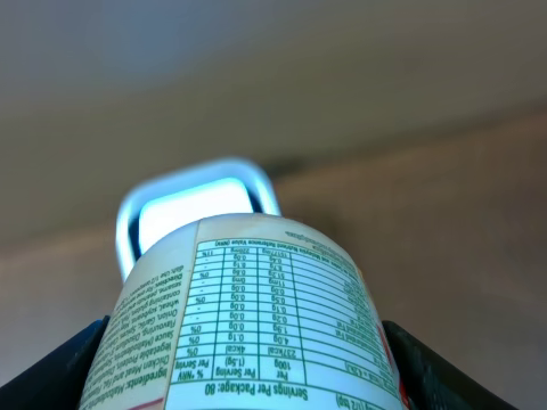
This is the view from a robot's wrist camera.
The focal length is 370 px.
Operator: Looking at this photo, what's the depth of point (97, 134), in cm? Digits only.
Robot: 24
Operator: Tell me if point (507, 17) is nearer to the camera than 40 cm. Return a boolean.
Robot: true
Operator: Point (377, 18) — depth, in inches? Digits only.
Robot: 9
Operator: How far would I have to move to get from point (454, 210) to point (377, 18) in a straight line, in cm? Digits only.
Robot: 15
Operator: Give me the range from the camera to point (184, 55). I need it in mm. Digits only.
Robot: 210
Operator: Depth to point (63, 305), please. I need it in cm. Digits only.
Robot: 26
